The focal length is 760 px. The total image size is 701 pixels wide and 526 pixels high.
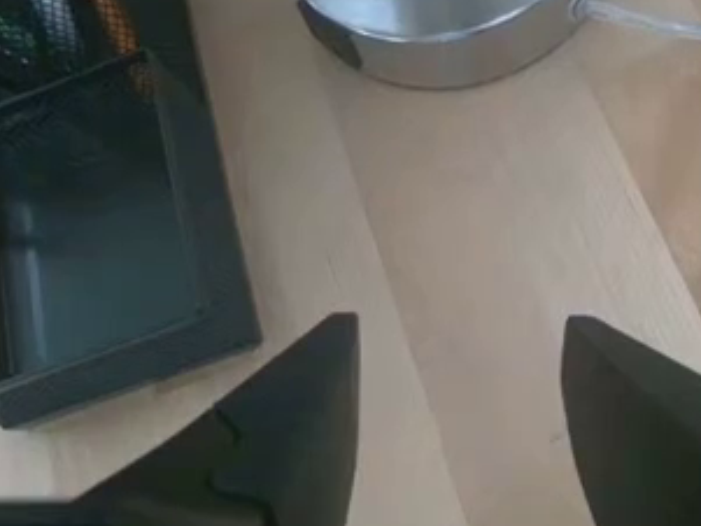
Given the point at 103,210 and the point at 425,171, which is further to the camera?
the point at 103,210

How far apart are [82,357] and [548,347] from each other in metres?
0.149

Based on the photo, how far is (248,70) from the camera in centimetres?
31.4

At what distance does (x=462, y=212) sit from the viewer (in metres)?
0.269

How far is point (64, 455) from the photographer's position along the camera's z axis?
28.6 centimetres

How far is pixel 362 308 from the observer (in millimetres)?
270

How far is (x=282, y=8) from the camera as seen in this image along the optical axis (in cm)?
31.9

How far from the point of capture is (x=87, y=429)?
0.942 ft

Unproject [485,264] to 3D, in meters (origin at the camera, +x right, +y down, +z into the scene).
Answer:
(0.047, 0.000, 0.261)

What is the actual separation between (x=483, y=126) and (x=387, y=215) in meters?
0.048

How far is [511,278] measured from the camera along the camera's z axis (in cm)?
25.7

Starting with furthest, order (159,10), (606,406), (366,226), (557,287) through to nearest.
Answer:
(159,10), (366,226), (557,287), (606,406)

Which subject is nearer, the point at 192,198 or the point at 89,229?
the point at 192,198

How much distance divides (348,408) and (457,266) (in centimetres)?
17.6

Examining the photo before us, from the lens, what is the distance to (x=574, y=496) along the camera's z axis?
0.231m

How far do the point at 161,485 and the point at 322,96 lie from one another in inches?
9.94

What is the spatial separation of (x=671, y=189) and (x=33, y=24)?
23.6 centimetres

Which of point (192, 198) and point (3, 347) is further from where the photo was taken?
point (3, 347)

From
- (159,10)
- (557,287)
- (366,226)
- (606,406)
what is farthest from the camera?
(159,10)

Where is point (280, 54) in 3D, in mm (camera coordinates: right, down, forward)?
(-28, -86, 312)

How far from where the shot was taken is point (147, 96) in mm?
288

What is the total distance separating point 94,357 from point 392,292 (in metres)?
0.100

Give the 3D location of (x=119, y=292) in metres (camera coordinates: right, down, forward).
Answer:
(-0.088, 0.011, 0.299)
